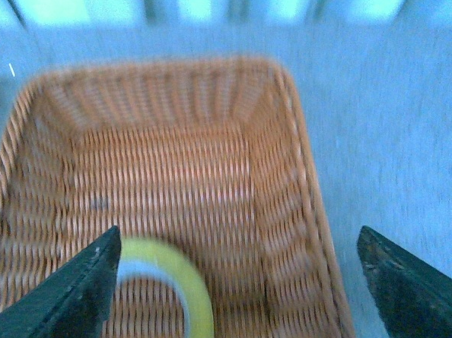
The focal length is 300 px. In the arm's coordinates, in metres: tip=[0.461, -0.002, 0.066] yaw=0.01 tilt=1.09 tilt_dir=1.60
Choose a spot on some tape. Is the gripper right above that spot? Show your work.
Tape: pixel (193, 292)
Spot straight below the gripper: (226, 302)
Gap right in the image ≈ -0.021 m
Gap up in the image ≈ -0.001 m
Image right, in the arm's axes = (cos(yaw), sin(yaw)) = (cos(0.01), sin(0.01)) = (1.000, 0.010)
Image up, in the arm's axes = (-sin(yaw), cos(yaw)) = (-0.010, 1.000)
Move = gap right · image right + gap up · image up = -0.021 · (1.000, 0.010) + (-0.001) · (-0.010, 1.000) = (-0.021, -0.001) m
Goal = tip + move = (0.461, -0.002) + (-0.021, -0.001) = (0.440, -0.003) m
Length of the move = √((-0.021)² + (-0.001)²) = 0.021 m
Lined up (within 0.02 m)? 0.021 ≥ 0.02, so no
